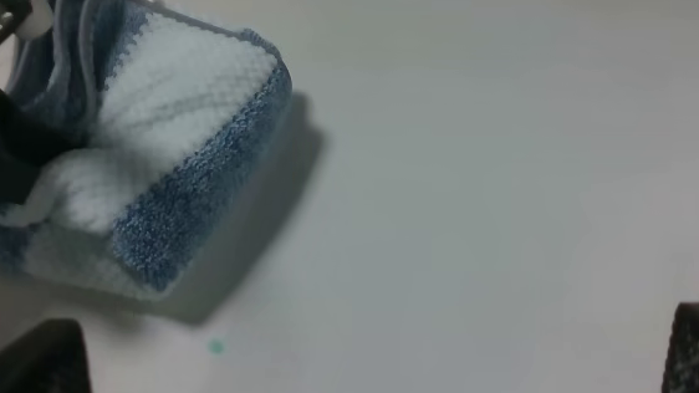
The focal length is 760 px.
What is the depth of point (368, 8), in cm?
60.1
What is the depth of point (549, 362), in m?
0.41
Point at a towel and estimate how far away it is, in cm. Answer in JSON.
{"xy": [173, 100], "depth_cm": 42.9}
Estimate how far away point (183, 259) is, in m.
0.40
